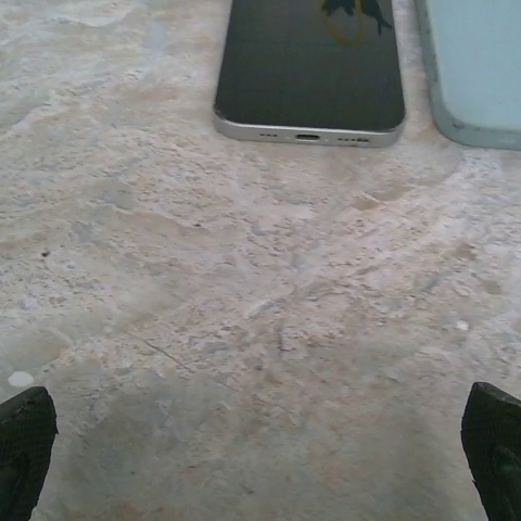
How far ahead of your fingertips is the phone case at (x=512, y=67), counting only the way the gripper faces? 0.121 m ahead.
right shift needed to reach the phone case? Return a boolean. True
